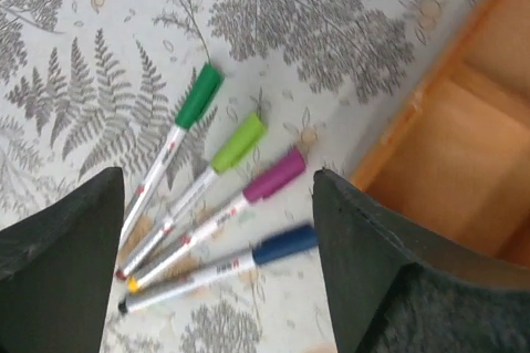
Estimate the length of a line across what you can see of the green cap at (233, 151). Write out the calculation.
Actual size ~ 4.1 cm
Endpoints: (216, 172), (261, 120)
Size in pixels = sqrt((261 - 216)**2 + (172 - 120)**2) = 69 px
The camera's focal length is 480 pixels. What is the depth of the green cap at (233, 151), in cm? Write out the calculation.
Distance = focal length * actual size / size in pixels = 480 * 4.1 / 69 = 28.5 cm
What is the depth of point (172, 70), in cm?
30.5
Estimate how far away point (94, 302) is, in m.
0.116
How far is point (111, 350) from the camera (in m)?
0.326
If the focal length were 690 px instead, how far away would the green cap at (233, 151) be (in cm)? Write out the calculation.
Distance = focal length * actual size / size in pixels = 690 * 4.1 / 69 = 41.0 cm
